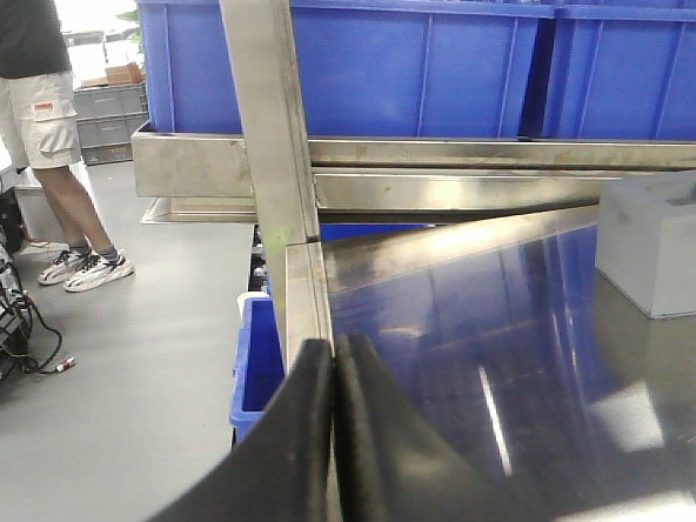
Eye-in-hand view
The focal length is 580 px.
measured depth of the surface at column 496, row 192 ... 65.6 cm
measured depth of the surface at column 319, row 327 ... 46.2 cm
measured depth of the person at column 41, row 114 ... 210.2 cm
measured depth of the surface at column 242, row 488 ... 6.8 cm
measured depth of the surface at column 287, row 18 ... 54.8 cm
measured depth of the surface at column 122, row 414 ... 162.3 cm
